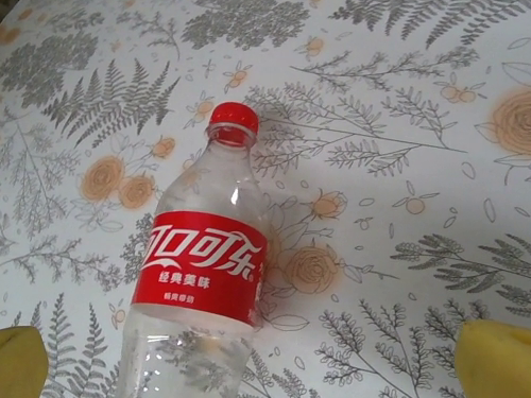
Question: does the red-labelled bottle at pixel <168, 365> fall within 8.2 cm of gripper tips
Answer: no

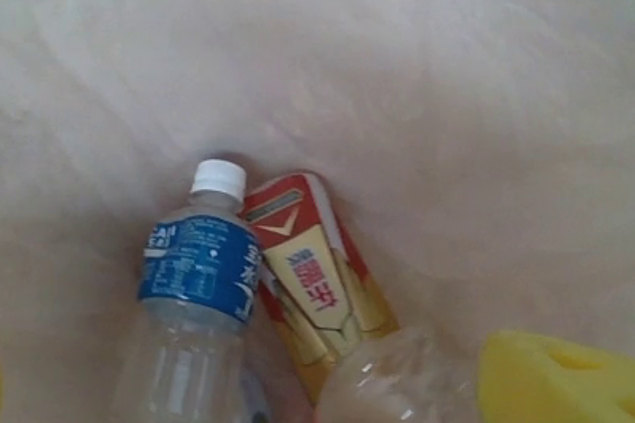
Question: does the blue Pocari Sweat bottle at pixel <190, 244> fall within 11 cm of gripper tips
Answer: no

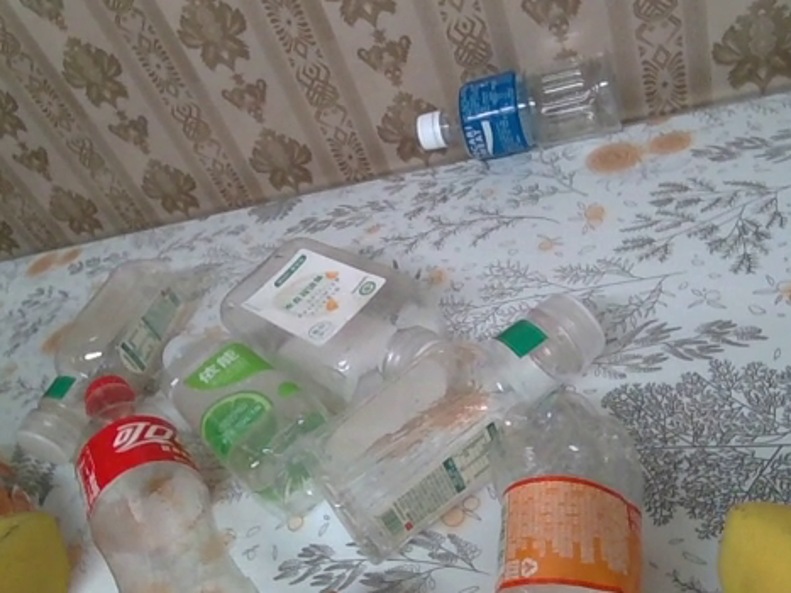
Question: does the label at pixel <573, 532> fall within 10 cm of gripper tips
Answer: no

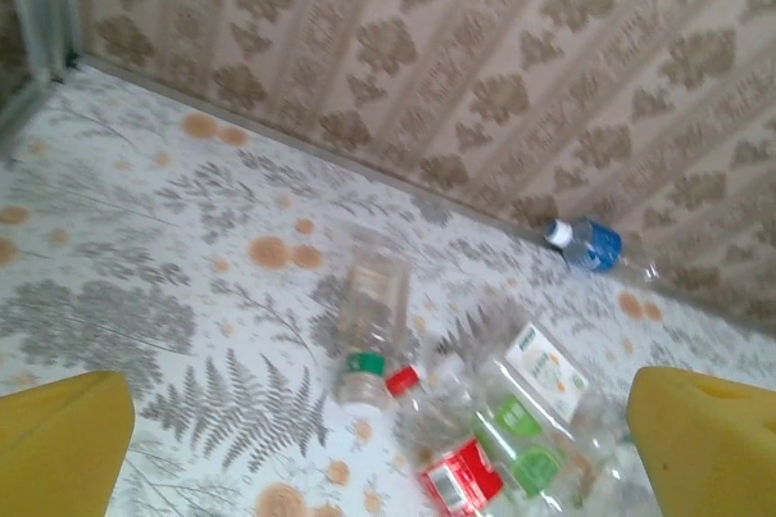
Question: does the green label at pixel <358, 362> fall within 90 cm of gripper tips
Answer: yes

